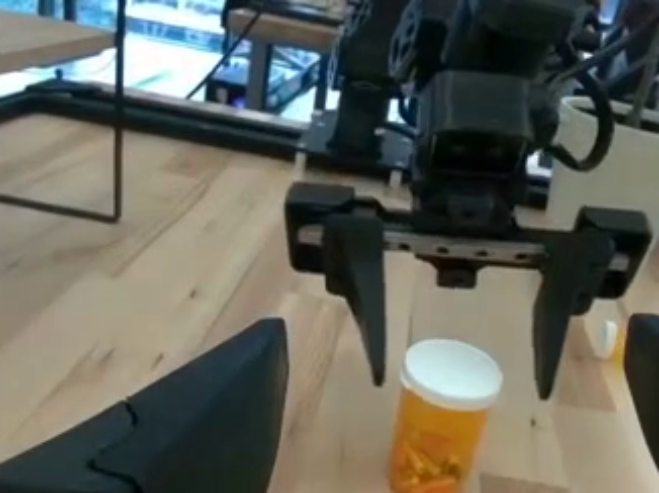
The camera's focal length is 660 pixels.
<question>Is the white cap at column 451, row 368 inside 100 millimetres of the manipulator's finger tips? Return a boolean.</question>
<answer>false</answer>
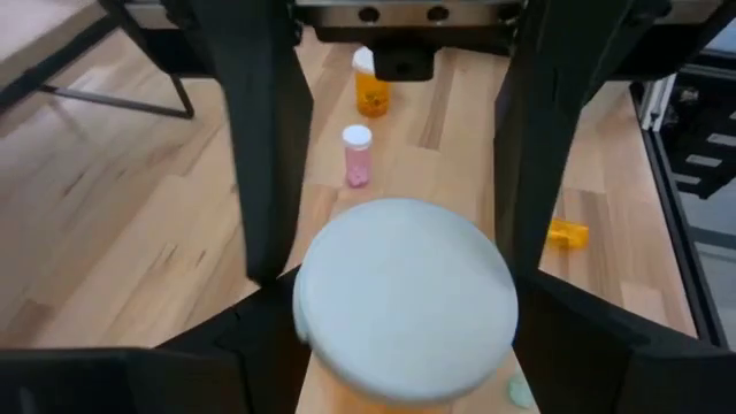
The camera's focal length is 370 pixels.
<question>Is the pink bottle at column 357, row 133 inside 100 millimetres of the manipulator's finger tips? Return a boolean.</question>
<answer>false</answer>
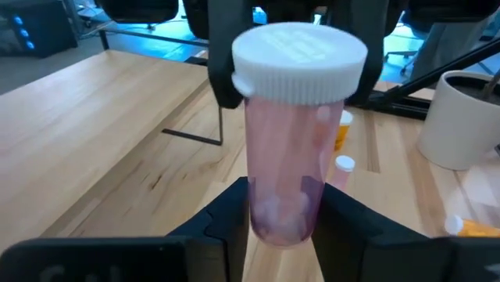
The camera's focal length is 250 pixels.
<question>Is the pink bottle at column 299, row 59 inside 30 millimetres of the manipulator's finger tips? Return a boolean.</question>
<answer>false</answer>
